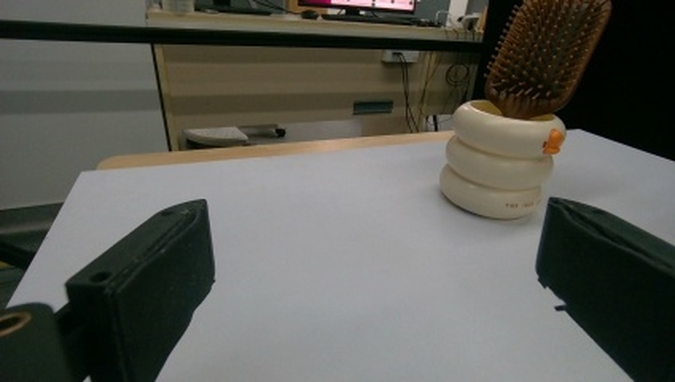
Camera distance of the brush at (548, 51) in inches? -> 12.4 in from the camera.
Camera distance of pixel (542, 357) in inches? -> 8.0 in from the camera.
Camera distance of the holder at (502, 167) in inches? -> 12.4 in from the camera.
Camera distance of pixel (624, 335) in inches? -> 2.7 in from the camera.
